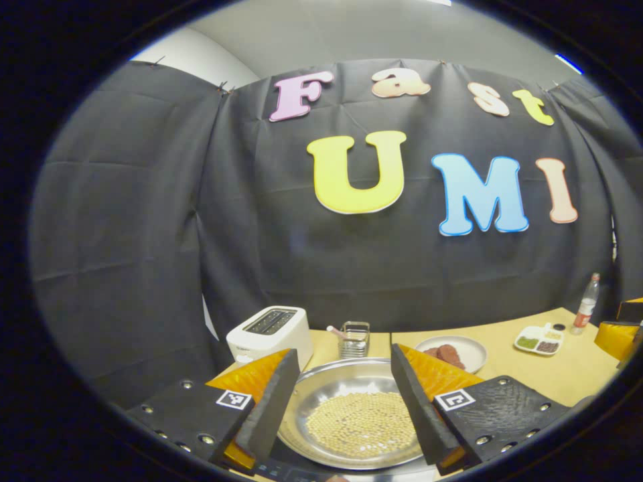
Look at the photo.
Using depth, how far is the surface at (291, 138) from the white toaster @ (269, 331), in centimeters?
Estimated: 76.9 cm.
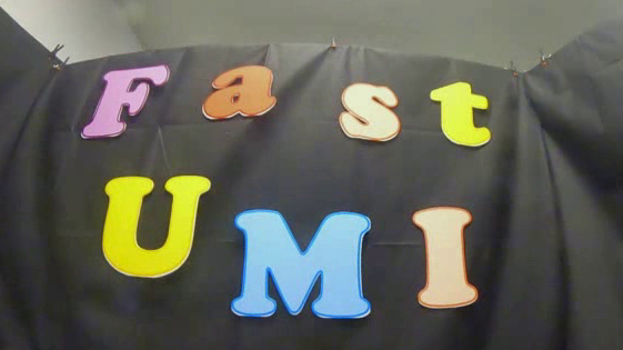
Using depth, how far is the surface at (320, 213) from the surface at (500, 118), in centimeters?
Estimated: 74.8 cm.
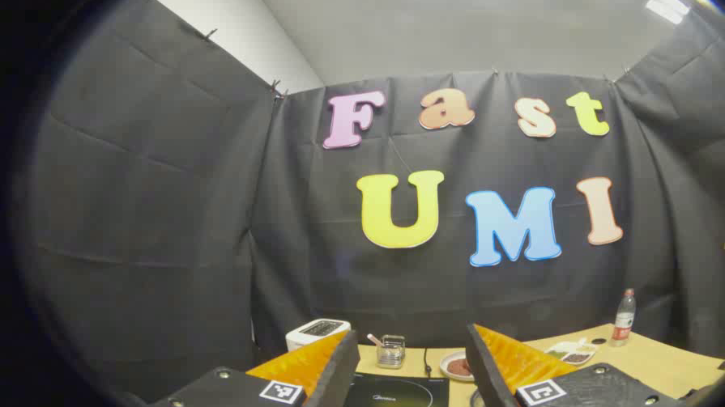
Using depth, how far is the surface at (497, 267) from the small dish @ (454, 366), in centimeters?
Estimated: 45.0 cm.
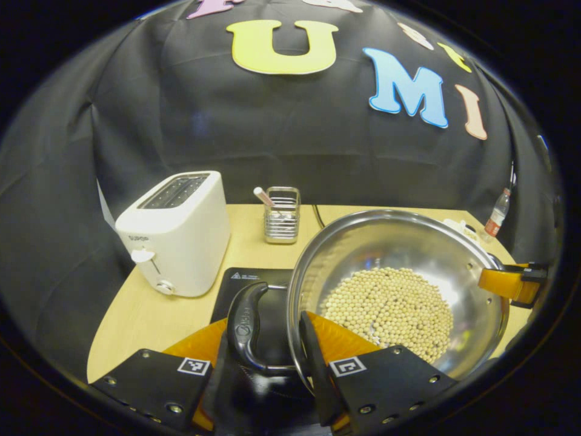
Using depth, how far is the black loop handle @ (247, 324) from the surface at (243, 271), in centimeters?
Estimated: 19.0 cm.
